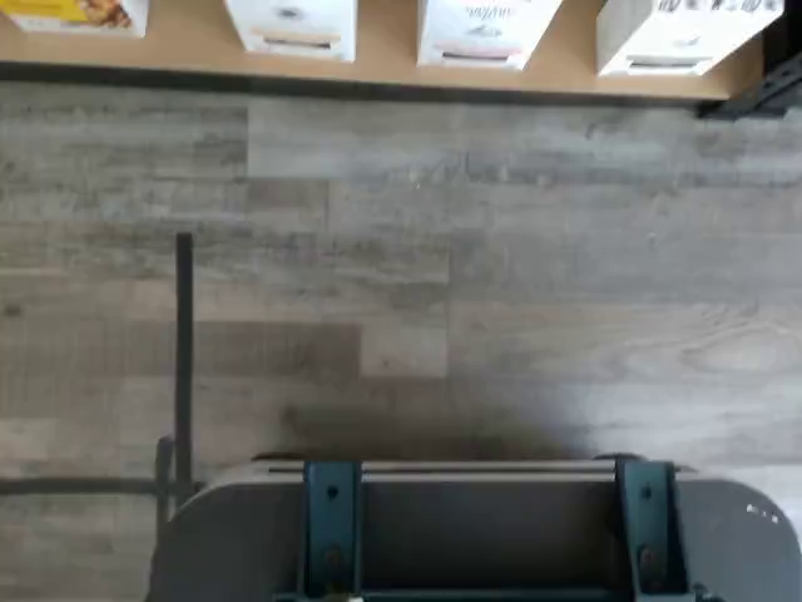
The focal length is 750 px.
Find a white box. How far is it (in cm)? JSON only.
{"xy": [644, 36], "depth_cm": 74.5}
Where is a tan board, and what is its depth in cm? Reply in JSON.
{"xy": [191, 36], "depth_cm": 83.7}
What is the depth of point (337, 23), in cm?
74.2
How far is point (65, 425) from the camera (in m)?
0.892
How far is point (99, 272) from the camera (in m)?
0.897
